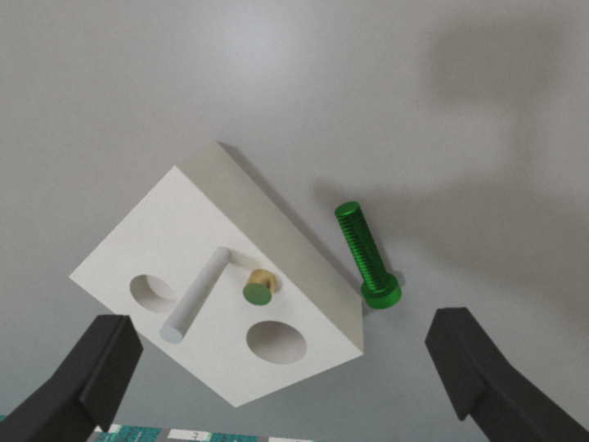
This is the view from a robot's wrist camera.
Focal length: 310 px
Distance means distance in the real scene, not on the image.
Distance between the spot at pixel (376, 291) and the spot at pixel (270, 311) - 8.7 cm
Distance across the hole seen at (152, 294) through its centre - 3.8 cm
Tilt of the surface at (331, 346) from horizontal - 0 deg
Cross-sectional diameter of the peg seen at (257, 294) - 1.9 cm
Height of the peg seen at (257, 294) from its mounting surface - 1.4 cm
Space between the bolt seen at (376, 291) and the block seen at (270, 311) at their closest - 0.9 cm
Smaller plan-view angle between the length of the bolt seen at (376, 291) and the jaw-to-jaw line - 65 deg
